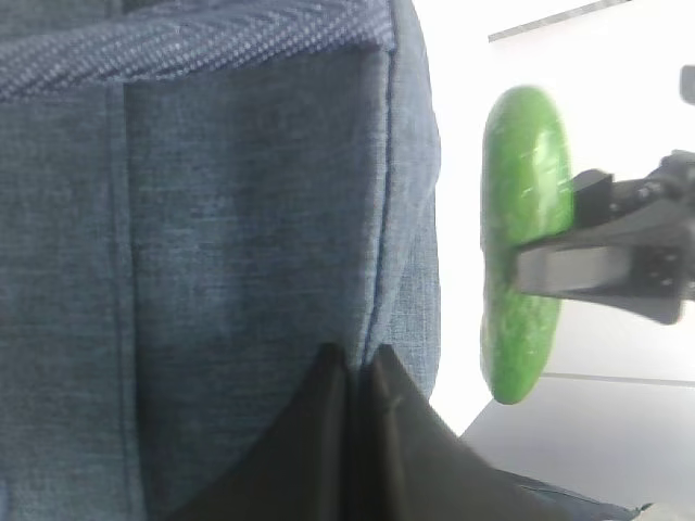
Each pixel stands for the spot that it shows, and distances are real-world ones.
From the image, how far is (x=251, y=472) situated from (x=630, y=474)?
157.4cm

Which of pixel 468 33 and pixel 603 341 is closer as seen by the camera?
pixel 468 33

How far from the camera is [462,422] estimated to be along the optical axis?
641mm

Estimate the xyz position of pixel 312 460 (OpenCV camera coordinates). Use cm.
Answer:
(-0.5, 3.0, 7.5)

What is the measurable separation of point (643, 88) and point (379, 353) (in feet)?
3.326

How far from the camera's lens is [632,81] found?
0.948 meters

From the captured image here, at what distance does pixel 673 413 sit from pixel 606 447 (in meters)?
0.196

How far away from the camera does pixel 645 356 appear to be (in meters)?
1.252

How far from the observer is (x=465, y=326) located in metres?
0.663

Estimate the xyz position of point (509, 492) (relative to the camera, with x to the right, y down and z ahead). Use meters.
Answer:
(0.020, 0.031, 0.067)

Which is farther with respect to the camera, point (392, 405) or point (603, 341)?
point (603, 341)

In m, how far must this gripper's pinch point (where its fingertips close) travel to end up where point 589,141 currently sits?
1.024

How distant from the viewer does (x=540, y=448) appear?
57.77 inches

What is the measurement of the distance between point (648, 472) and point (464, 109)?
113.3 cm

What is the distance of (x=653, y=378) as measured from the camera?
4.120 ft

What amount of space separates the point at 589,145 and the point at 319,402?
105.1 cm

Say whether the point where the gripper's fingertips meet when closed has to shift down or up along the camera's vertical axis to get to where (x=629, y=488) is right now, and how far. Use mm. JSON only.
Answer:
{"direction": "down", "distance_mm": 590}

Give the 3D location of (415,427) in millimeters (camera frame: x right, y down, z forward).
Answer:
(11, 29, 84)

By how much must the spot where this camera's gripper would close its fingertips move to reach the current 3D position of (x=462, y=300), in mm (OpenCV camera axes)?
(138, 35, 538)

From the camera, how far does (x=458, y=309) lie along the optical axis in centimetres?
65.1

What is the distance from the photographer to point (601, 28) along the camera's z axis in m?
0.958

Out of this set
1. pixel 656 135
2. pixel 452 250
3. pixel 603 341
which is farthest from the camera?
pixel 603 341

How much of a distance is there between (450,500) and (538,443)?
1.576m

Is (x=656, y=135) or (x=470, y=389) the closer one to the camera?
(x=470, y=389)

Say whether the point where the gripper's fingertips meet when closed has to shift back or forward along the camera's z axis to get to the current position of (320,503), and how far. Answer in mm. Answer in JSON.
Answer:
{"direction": "back", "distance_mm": 55}

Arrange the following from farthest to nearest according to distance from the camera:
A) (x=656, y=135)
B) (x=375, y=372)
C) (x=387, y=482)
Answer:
(x=656, y=135)
(x=375, y=372)
(x=387, y=482)

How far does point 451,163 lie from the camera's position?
0.663 m
